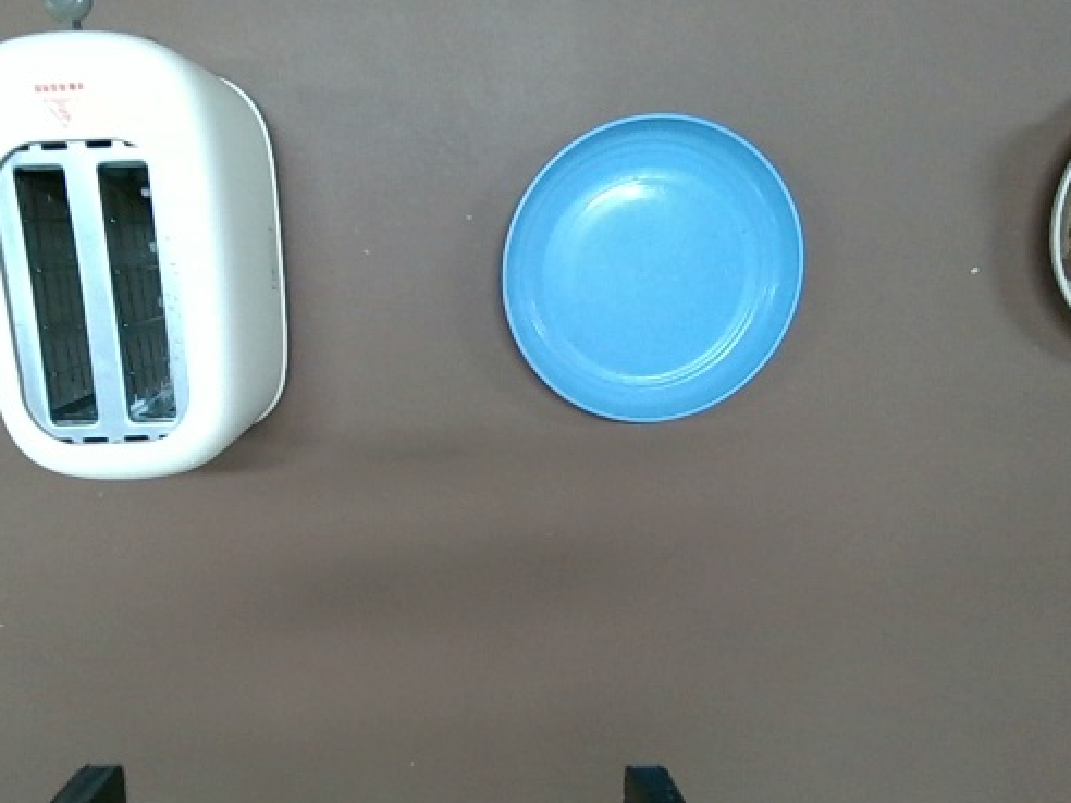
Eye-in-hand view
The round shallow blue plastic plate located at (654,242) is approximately 0.20 m in width.
